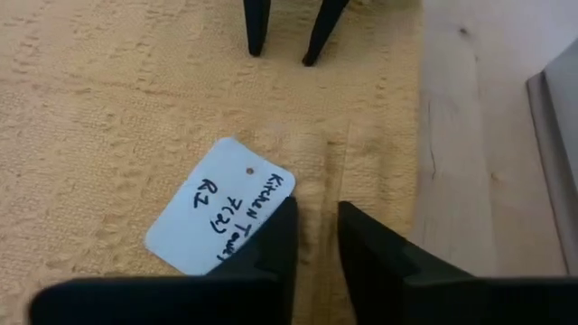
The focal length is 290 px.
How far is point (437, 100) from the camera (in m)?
0.132
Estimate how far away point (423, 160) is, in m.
0.116
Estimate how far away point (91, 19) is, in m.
0.141
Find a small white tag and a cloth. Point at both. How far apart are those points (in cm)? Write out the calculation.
Small white tag: at (236, 189), depth ≈ 10.4 cm
Cloth: at (135, 82), depth ≈ 12.4 cm
Difference in the image plane ≈ 6.4 cm
Depth difference = 12.4 - 10.4 = 2.0 cm
Straight-line distance = √(difference in the image plane² + depth difference²) = √(6.4² + 2.0²) = 6.7 cm
